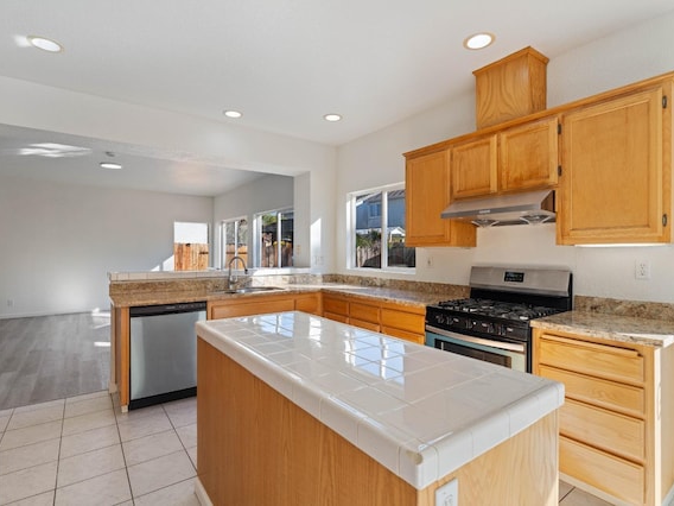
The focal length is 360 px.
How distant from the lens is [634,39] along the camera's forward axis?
214 cm

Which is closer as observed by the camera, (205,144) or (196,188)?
(205,144)

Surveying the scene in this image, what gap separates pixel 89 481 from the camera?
204 cm

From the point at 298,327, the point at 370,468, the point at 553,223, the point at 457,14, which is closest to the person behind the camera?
the point at 370,468

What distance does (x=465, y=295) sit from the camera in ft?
10.0

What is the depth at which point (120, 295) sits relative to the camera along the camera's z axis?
3.27 m

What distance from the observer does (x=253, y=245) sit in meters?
6.97

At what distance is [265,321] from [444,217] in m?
1.62

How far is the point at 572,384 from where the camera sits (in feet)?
6.21

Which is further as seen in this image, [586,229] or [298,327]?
[586,229]

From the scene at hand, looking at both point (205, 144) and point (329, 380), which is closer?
point (329, 380)

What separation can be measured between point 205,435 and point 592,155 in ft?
8.51

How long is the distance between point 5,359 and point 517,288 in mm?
5532

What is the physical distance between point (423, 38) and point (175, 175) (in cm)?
525

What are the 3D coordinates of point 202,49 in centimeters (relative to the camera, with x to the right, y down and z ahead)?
(-91, -138, 241)

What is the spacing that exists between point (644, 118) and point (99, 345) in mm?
5975

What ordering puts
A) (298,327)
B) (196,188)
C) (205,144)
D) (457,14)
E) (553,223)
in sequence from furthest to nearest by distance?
(196,188) > (205,144) > (553,223) > (457,14) > (298,327)

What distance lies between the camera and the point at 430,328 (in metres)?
2.67

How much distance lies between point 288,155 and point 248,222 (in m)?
3.17

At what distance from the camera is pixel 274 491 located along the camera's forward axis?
1137 mm

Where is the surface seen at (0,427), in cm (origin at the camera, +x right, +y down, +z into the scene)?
(-249, 129, 265)

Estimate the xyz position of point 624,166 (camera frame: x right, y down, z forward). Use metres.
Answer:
(1.56, -0.47, 1.92)

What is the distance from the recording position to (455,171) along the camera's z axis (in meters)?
2.79
